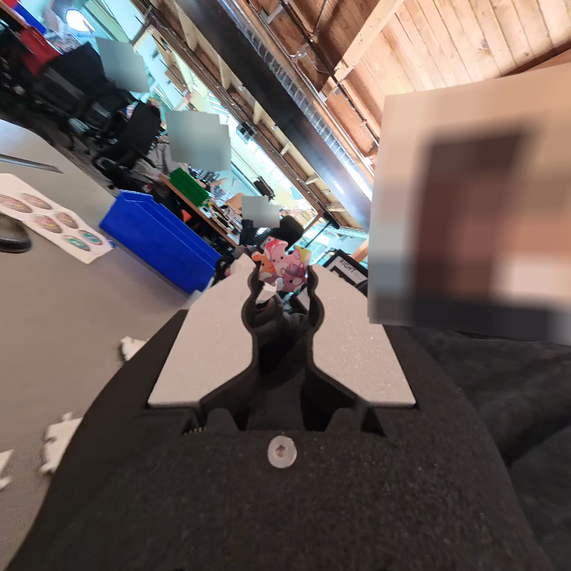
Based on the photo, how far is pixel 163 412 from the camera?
6.0 centimetres

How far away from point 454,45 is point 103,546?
3647 millimetres

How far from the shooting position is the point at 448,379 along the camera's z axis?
0.223ft

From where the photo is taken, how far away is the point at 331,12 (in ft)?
9.642

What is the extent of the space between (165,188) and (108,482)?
246.4cm

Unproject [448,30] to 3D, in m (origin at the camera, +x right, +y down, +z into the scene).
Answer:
(1.516, -2.377, 2.231)

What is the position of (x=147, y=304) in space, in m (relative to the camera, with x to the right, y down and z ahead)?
(-0.274, 0.038, 0.475)

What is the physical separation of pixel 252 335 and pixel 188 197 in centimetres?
200.1

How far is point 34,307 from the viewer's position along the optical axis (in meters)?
0.293

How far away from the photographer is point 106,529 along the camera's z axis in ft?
0.130

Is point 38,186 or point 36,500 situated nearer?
point 36,500

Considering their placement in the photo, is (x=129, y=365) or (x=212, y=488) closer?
(x=212, y=488)

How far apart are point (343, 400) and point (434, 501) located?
0.085 ft

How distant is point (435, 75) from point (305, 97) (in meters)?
1.623

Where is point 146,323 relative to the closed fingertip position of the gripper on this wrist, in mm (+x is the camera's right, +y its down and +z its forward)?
(-246, 77, 285)

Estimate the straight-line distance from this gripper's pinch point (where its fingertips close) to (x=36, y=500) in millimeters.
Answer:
254

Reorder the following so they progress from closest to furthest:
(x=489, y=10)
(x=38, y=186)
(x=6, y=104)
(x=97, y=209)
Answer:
(x=38, y=186), (x=97, y=209), (x=489, y=10), (x=6, y=104)

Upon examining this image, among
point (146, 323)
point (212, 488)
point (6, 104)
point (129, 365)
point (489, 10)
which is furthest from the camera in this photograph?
point (6, 104)

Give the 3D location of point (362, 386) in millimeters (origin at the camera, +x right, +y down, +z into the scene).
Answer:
(21, 28, 65)

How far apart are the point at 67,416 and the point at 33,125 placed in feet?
12.355

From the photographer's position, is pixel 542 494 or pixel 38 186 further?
pixel 38 186

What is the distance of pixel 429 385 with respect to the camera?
66 mm

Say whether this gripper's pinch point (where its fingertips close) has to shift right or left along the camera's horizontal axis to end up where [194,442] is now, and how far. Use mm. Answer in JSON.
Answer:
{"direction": "left", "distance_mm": 18}

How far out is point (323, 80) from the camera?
374.1cm

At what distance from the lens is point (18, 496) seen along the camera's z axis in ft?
0.571

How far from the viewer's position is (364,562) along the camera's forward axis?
3.7cm

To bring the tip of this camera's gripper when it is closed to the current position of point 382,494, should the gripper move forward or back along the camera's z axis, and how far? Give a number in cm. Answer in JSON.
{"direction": "back", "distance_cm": 10.0}
